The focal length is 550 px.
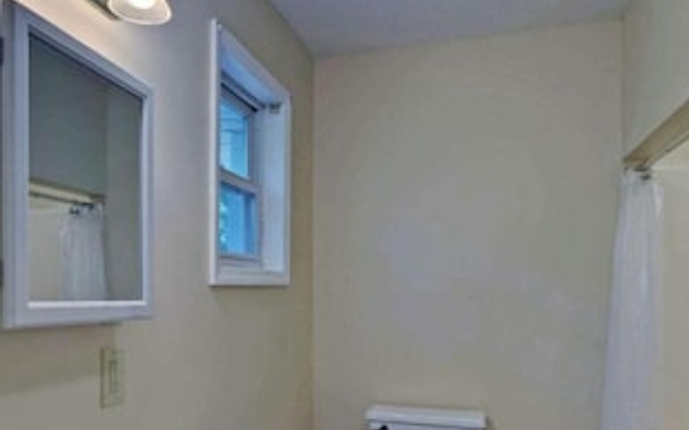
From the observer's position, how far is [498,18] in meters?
2.49

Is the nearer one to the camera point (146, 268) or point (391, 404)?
point (146, 268)

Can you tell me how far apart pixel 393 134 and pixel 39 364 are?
2.01 m

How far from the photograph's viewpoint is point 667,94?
1.88m

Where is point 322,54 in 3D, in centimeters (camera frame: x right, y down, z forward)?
(-12, -75, 278)

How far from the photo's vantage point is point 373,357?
101 inches

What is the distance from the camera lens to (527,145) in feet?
8.37

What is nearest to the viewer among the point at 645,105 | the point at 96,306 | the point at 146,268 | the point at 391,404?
the point at 96,306

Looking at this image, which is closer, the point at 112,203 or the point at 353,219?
the point at 112,203

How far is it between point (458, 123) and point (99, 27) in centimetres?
176

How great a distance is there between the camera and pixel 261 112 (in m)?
2.36

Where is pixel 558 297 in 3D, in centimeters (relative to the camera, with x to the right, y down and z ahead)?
(93, 38, 244)

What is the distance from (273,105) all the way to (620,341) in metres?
1.70

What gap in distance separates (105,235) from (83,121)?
23cm

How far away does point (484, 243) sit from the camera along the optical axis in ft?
8.31

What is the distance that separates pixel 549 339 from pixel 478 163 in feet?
2.78

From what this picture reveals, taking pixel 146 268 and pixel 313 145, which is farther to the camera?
pixel 313 145

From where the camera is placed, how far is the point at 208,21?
5.75 ft

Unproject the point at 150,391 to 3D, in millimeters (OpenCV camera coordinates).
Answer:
(-493, 448, 1300)

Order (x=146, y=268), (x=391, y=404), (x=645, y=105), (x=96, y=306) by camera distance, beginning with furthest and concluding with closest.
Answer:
(x=391, y=404) > (x=645, y=105) > (x=146, y=268) > (x=96, y=306)

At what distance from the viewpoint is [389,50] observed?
2.74m

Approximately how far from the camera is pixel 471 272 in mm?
2528

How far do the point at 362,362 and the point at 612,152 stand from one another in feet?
4.67
